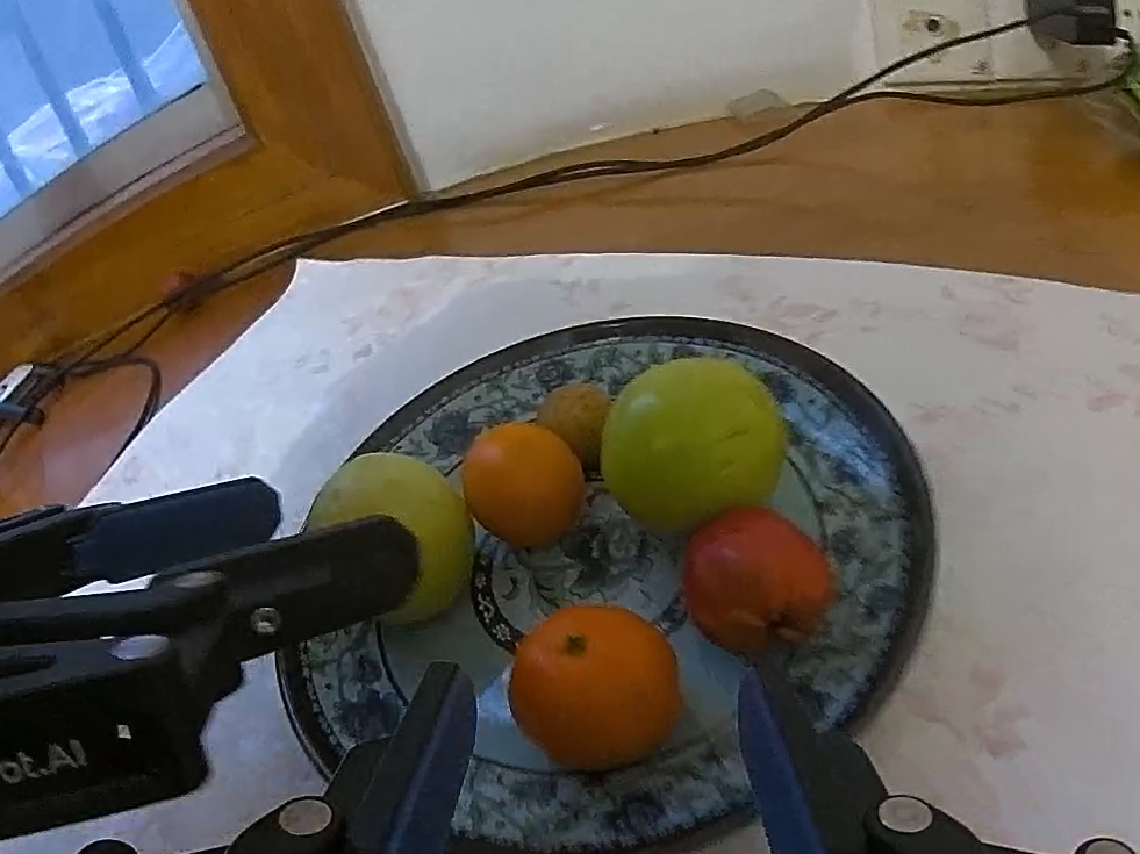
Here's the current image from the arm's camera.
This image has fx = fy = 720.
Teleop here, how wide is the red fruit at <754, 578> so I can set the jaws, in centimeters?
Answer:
Just about 3.1 centimeters.
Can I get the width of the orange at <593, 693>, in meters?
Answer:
Something like 0.035 meters.
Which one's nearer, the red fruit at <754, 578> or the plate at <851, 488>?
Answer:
The red fruit is closest.
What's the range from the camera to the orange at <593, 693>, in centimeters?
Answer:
13.3 centimeters.
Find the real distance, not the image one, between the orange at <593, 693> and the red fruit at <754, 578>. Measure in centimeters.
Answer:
My estimate is 3.9 centimeters.
